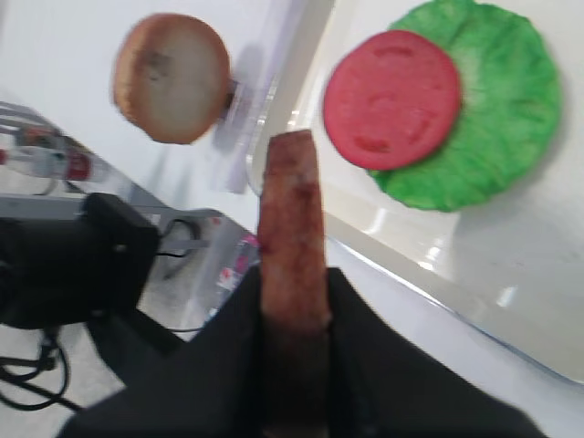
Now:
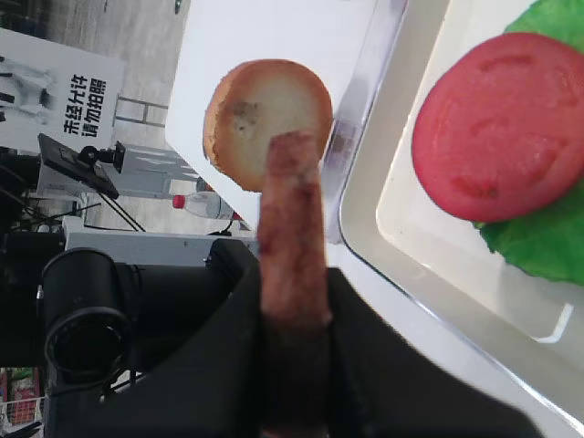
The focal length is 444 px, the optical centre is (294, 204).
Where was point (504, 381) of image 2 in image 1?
[379, 286]
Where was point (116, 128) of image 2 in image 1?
out of view
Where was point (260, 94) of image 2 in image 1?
[172, 47]
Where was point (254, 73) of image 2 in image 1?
[168, 26]
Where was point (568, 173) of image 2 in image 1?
[435, 136]
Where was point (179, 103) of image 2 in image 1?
[19, 42]
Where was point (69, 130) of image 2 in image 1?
out of view
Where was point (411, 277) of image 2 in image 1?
hidden
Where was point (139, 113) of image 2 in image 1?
out of view
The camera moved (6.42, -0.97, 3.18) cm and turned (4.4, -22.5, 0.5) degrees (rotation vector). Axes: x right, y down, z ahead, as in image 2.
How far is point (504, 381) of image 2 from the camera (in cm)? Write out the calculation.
Match in image 1: (379, 286)
Lens distortion: small
Without the rotation = (379, 286) rotated by (-4.4, 22.5, -0.5) degrees = (591, 339)
Shift in x = 591 - 504 = 87 px
Pixels from centre = 591 - 294 = 297 px
Depth = (focal length * move right - pixels from centre * move ahead) / shift = (444 * 6.42 - 297 * 3.18) / 87 = (2850.48 - 944.46) / 87 = 1906.02 / 87 = 21.9 cm
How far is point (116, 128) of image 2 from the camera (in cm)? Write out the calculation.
Match in image 1: out of view, so can't triangulate
Depth: about 321.0 cm
